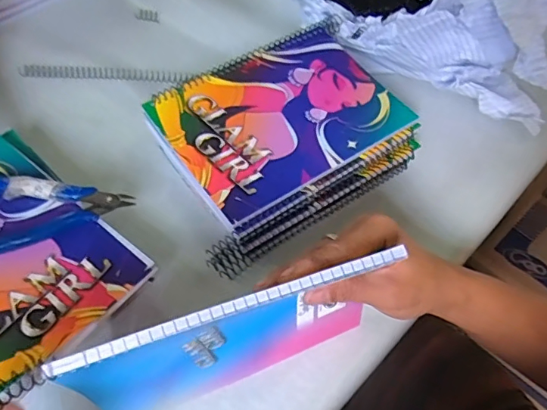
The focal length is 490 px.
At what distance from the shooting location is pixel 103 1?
2.018 ft

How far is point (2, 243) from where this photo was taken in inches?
15.04

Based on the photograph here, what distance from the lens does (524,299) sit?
34.0 cm

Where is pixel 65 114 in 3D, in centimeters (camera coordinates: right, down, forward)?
(-21.4, -9.3, 52.1)

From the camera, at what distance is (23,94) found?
0.53 m

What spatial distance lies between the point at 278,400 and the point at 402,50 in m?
0.36

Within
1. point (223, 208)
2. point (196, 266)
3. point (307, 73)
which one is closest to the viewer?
point (223, 208)

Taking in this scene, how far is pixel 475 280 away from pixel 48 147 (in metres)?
0.41

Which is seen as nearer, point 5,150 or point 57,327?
point 57,327

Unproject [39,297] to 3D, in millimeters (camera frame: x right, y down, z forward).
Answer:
(-167, 67, 355)

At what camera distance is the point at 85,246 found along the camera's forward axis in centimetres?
38.3

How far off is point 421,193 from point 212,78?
0.732 feet

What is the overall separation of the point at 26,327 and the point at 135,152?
0.21 m

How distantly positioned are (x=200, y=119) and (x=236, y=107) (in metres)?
0.03

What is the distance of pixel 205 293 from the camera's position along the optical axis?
0.41 m

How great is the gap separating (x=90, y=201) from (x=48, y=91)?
20.5 cm

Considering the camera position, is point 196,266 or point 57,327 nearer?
point 57,327

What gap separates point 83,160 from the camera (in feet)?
1.61

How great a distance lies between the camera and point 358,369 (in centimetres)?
38.4

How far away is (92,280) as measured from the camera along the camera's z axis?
0.37 metres

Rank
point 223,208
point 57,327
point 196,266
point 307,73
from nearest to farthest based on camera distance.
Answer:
point 57,327 → point 223,208 → point 196,266 → point 307,73

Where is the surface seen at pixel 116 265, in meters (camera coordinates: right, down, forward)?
(-0.118, 0.046, 0.375)

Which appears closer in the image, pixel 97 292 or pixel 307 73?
pixel 97 292
